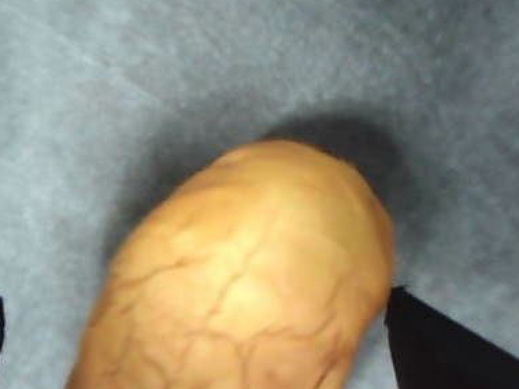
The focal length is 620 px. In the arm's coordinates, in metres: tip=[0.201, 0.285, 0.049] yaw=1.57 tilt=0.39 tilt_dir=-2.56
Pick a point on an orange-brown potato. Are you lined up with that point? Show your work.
Orange-brown potato: pixel (225, 317)
Spot straight below the gripper: (199, 312)
Offset right in the image: about 0.008 m
Offset up in the image: about 0.005 m
Image right, in the arm's axes = (cos(yaw), sin(yaw)) = (cos(1.57), sin(1.57)) = (0.001, 1.000)
Image up, in the arm's axes = (-sin(yaw), cos(yaw)) = (-1.000, 0.001)
Move = offset right * image right + offset up * image up = 0.008 * (0.001, 1.000) + 0.005 * (-1.000, 0.001) = (-0.005, 0.008) m
Goal = tip + move = (0.201, 0.285) + (-0.005, 0.008) = (0.196, 0.293) m
Distance to move = sqrt((-0.005)^2 + 0.008^2) = 0.009 m
Lined up (within 0.02 m)? 0.009 < 0.02, so yes
